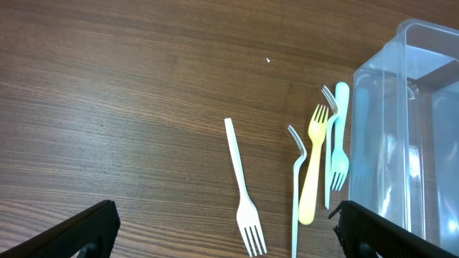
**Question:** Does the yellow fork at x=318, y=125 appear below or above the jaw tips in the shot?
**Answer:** In the shot, the yellow fork at x=318, y=125 is above the jaw tips.

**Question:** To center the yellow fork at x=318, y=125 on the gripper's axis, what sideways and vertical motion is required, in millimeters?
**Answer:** You'd move 123 mm right and 64 mm down.

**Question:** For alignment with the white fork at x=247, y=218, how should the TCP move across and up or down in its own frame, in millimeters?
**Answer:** The gripper should go 22 mm right and 147 mm down.

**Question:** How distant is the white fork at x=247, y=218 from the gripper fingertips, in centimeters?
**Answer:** Something like 19.9 cm.

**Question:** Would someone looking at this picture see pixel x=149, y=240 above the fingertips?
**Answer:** No.

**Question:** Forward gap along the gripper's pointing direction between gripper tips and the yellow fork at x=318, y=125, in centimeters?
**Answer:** 22.2 cm ahead.

